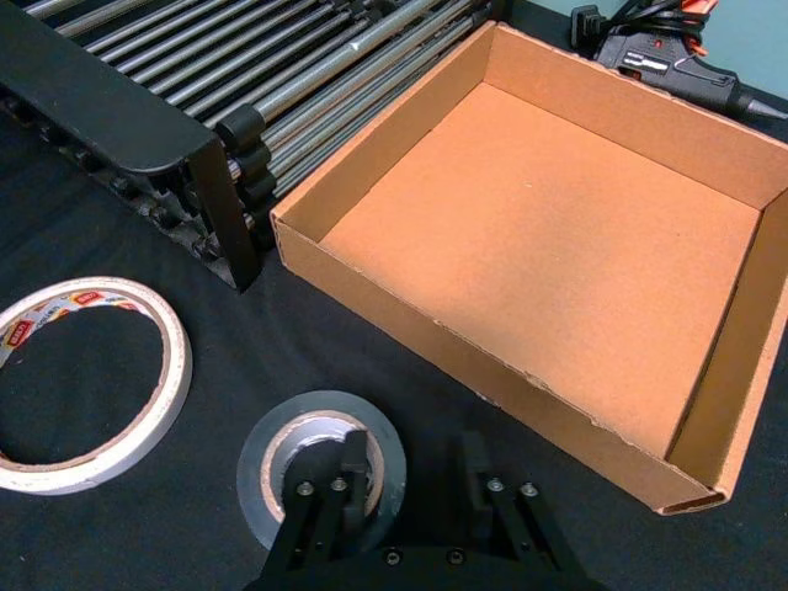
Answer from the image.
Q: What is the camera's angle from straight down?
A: 32 degrees
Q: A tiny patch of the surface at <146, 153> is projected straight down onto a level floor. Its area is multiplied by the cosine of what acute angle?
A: 2 degrees
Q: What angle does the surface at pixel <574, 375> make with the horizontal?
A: 1 degree
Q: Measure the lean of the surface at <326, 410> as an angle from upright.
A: 84 degrees
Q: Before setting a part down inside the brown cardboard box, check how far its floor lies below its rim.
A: 3.8 cm
